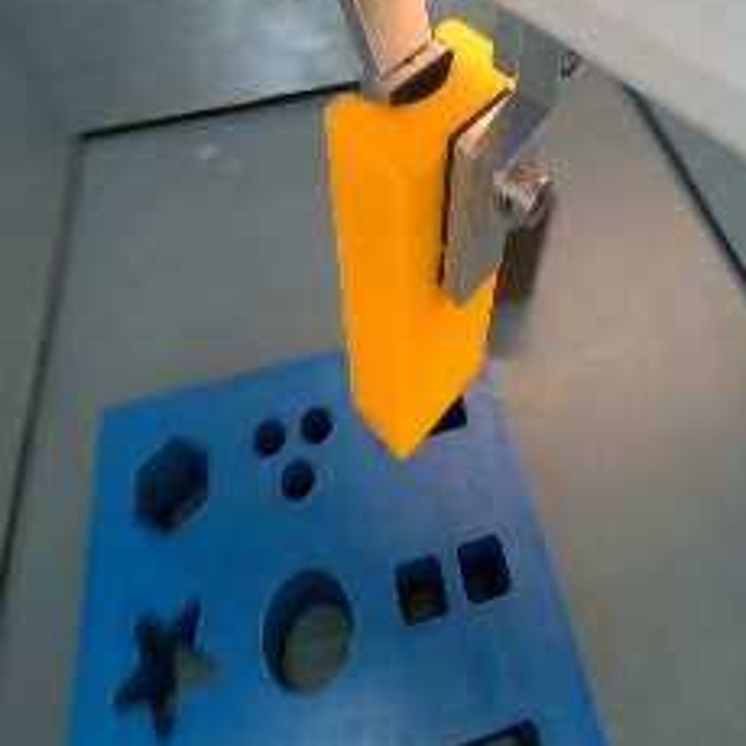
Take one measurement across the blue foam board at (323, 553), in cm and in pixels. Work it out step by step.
Real span ~ 23.2 cm
Endpoints: (89, 553), (546, 553)
Apparent span = 546 - 89 = 457 px
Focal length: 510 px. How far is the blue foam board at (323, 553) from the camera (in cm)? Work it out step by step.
Distance from the camera = focal length * real span / apparent span = 510 * 23.2 / 457 = 25.9 cm
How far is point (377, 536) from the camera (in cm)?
26.0
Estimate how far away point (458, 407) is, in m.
0.312
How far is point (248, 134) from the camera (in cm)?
48.1
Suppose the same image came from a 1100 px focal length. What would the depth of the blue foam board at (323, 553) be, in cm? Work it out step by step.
Distance from the camera = focal length * real span / apparent span = 1100 * 23.2 / 457 = 55.8 cm
